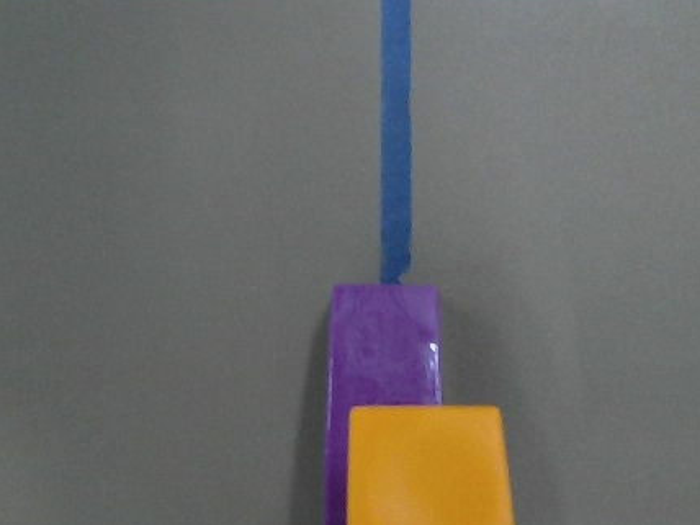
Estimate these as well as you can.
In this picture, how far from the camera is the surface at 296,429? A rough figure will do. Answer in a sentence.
The depth is 237 mm.
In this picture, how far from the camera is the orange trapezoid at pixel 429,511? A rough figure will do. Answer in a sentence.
The depth is 148 mm.
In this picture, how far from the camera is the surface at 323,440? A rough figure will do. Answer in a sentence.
The depth is 237 mm.
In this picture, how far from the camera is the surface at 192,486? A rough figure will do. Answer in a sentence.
The depth is 237 mm.
